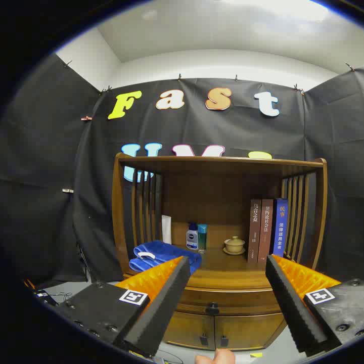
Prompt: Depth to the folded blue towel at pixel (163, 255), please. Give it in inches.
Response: 17.9 in.

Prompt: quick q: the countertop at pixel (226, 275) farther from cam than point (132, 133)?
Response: No.

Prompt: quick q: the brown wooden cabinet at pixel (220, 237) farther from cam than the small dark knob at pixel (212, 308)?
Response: Yes.

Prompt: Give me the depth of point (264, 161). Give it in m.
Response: 0.336 m.

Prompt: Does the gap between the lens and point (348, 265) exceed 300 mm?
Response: Yes.

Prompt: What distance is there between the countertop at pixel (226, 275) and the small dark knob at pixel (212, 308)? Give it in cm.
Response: 13.0 cm.

